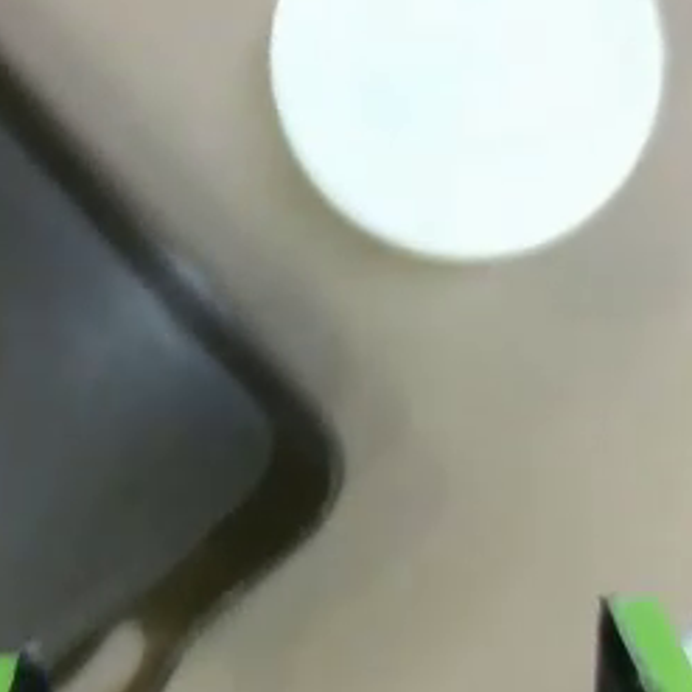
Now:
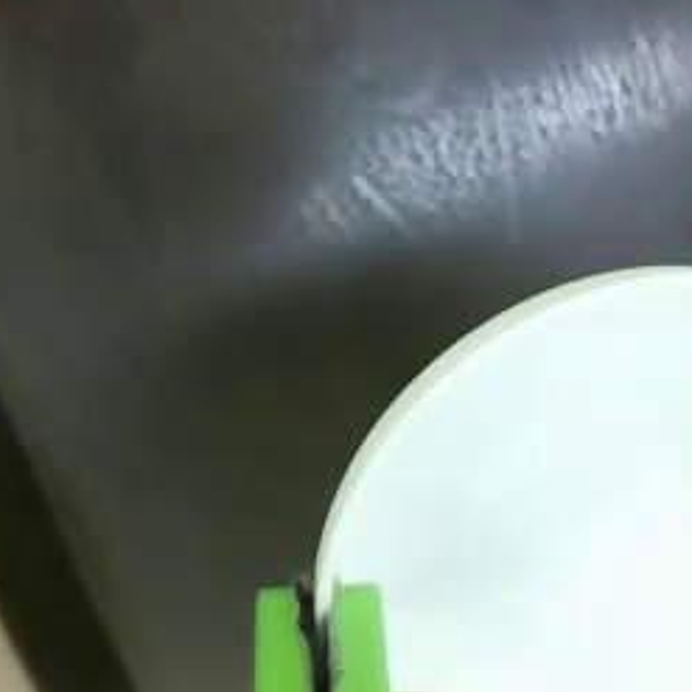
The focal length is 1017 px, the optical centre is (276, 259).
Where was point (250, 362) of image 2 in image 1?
out of view
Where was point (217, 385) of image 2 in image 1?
out of view
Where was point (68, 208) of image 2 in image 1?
out of view
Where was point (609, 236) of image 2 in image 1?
out of view
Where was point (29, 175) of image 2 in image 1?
out of view
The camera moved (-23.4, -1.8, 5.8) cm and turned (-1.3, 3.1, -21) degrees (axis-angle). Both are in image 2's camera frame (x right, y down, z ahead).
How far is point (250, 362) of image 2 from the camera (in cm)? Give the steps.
Match in image 1: out of view, so can't triangulate
Depth by eye ≈ 27.7 cm
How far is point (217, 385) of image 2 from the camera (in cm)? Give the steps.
Match in image 1: out of view, so can't triangulate
Depth by eye ≈ 27.8 cm
